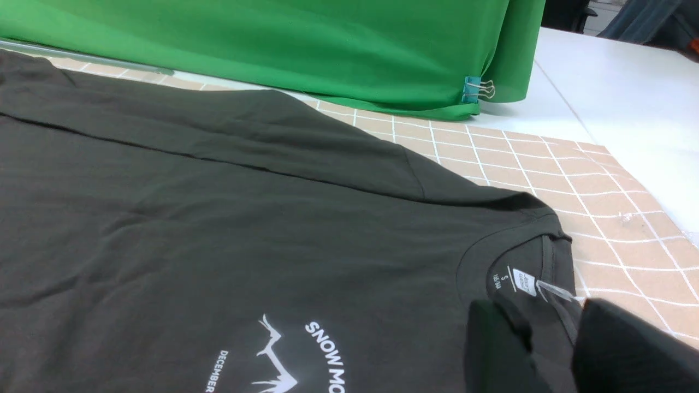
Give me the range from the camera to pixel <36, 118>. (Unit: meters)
0.48m, roughly.
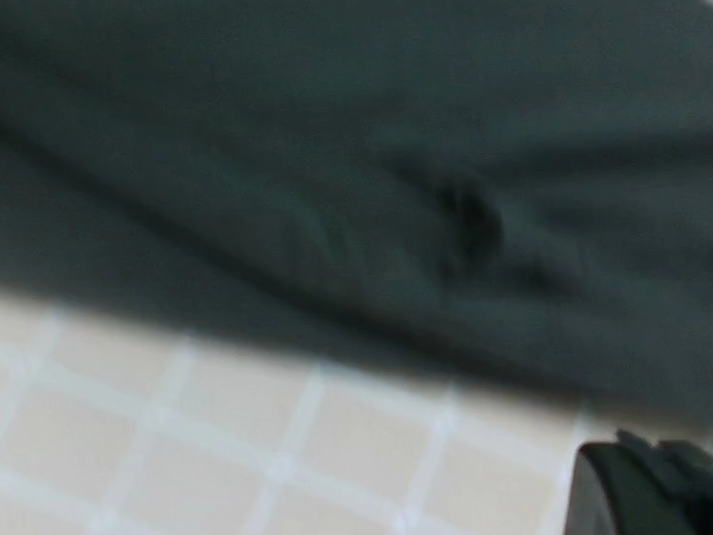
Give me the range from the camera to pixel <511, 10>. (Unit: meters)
0.38m, roughly.
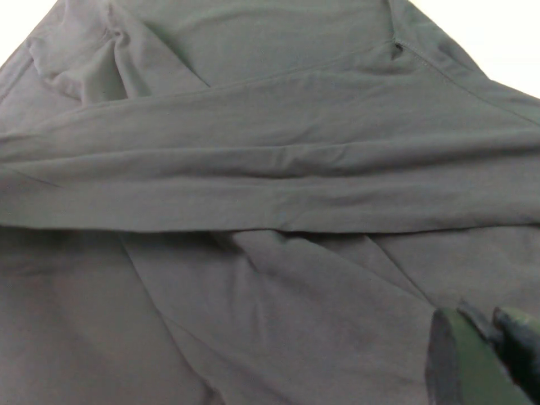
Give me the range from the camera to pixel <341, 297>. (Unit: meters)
0.36m, roughly.
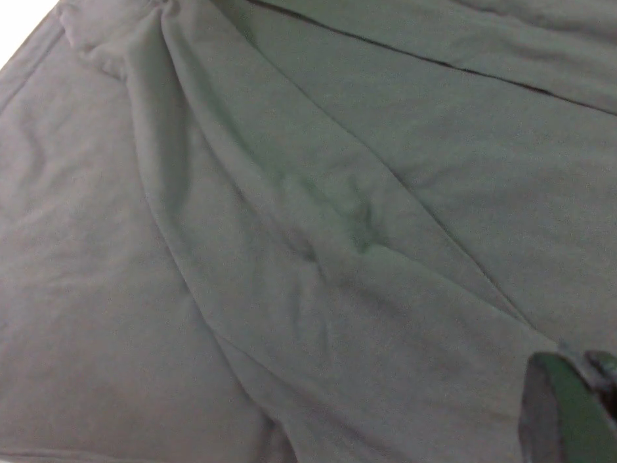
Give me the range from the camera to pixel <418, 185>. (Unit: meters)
0.39m, roughly.
